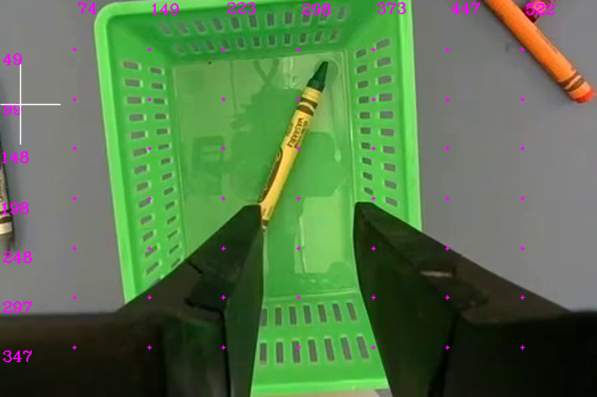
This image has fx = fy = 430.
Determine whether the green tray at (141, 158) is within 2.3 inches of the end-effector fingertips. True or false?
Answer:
false
